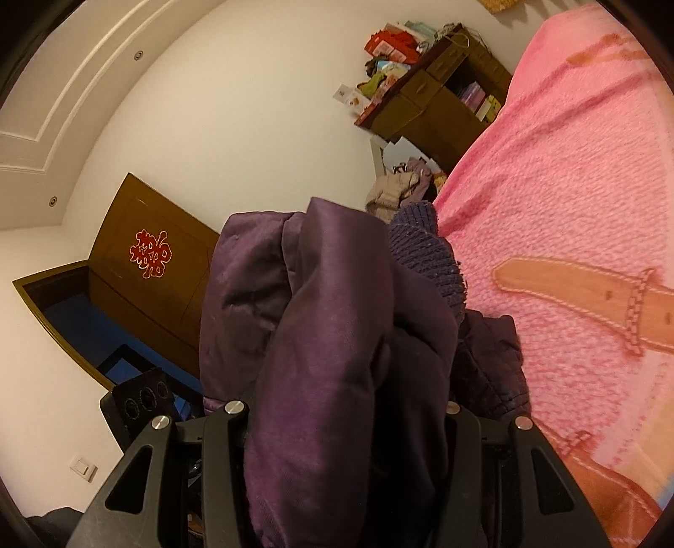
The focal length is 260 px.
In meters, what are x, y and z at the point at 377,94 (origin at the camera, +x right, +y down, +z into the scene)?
(0.196, -1.042, 1.087)

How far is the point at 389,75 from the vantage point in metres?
1.03

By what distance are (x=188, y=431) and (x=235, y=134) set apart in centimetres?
177.5

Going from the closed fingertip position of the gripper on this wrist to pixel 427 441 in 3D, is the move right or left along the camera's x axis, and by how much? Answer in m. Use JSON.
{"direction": "right", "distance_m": 0.024}

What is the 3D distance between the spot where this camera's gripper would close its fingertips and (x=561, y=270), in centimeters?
17.3

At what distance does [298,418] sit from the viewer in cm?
5.5

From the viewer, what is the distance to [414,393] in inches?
2.64

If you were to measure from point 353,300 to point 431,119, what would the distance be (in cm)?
142.8

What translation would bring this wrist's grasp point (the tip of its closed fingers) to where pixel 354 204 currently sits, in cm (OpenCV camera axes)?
(8.9, -58.6, 148.2)

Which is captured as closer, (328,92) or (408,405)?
(408,405)

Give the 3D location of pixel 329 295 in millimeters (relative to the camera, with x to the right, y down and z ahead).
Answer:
(-3, 2, 67)

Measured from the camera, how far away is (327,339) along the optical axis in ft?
0.20

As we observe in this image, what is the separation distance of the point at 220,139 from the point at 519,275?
176.7 centimetres

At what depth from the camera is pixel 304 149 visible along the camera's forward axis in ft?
4.83

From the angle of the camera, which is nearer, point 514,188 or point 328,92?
point 514,188

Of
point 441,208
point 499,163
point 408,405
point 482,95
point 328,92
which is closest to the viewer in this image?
point 408,405

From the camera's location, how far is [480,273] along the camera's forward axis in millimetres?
220

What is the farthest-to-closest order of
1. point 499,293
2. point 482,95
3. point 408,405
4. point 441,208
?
point 482,95 > point 441,208 > point 499,293 > point 408,405

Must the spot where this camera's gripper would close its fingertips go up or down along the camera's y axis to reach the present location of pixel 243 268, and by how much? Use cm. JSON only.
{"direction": "up", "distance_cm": 4.6}

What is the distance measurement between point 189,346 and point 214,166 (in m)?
1.22

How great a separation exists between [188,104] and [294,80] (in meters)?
0.76

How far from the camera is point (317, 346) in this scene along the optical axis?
0.205ft

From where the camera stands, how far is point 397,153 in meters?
1.45

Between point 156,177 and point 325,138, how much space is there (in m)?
1.18

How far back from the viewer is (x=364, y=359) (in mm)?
61

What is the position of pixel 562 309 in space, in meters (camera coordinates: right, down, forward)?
(0.153, 0.014, 0.129)
